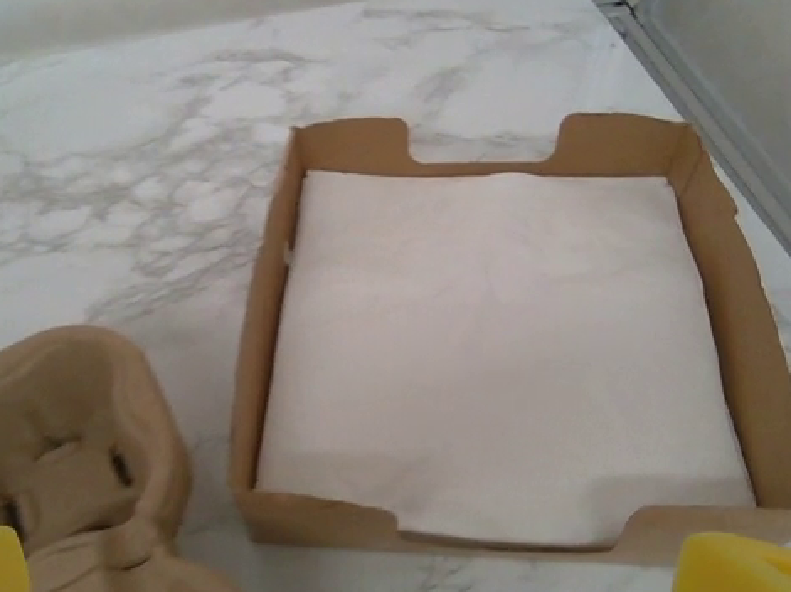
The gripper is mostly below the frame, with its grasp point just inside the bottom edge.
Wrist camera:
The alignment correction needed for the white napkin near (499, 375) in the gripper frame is 6.7 cm to the right and 8.1 cm down.
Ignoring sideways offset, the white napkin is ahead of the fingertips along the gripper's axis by 19.2 cm.
